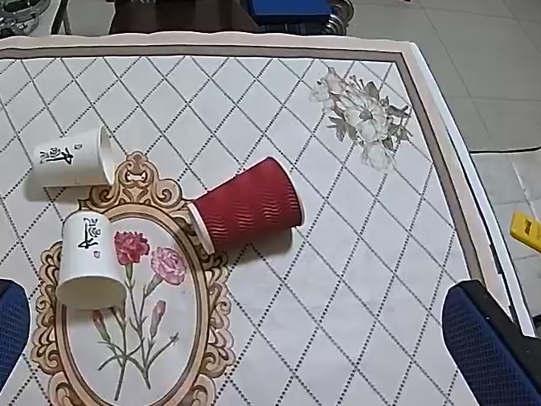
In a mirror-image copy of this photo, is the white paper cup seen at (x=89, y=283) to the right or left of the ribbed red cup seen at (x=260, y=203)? right
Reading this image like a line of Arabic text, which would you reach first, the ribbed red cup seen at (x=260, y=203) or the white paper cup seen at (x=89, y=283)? the ribbed red cup
